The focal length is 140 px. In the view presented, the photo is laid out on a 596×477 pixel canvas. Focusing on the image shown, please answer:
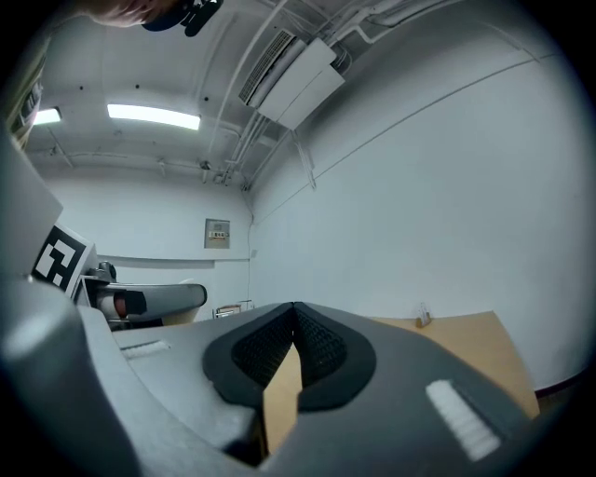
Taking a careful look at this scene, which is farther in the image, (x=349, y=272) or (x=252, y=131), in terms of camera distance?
(x=252, y=131)

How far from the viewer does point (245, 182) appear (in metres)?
2.533

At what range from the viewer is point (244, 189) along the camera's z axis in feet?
8.649

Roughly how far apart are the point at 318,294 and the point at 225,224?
1939 mm

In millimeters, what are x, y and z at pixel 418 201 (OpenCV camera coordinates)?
(725, -202, 672)

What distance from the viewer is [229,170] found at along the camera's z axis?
2126mm

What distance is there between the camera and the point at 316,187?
1.361 meters

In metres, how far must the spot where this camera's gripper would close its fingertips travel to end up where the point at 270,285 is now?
2.013

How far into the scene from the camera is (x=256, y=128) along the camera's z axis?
151.6 cm

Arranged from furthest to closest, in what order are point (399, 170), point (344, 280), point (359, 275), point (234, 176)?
point (234, 176), point (344, 280), point (359, 275), point (399, 170)

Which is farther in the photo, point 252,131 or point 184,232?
point 184,232

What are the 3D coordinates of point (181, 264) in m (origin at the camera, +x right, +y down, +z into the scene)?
(-1.782, 0.440, 1.786)

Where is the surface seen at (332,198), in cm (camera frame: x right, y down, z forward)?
(31.7, -32.3, 119.4)

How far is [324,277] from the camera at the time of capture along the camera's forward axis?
4.000 feet

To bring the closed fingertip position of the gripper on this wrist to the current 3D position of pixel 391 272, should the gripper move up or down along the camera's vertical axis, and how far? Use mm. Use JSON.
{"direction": "down", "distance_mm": 183}

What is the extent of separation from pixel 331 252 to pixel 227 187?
7.610 feet

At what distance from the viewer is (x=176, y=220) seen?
182.3 centimetres

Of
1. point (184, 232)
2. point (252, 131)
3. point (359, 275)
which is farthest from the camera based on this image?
point (184, 232)

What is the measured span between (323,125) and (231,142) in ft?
4.550

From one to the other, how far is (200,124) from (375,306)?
2.582 metres

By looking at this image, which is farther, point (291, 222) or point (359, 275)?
point (291, 222)

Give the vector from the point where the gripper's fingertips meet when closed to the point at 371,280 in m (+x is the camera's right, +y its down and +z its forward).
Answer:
(0.524, 0.263, 0.782)

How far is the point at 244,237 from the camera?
2456mm

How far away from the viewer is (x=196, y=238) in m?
1.960

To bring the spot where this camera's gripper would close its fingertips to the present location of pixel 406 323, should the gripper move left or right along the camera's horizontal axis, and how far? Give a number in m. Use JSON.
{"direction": "right", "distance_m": 0.641}

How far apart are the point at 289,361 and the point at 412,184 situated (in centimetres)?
118.2

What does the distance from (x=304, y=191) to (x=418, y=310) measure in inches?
56.51
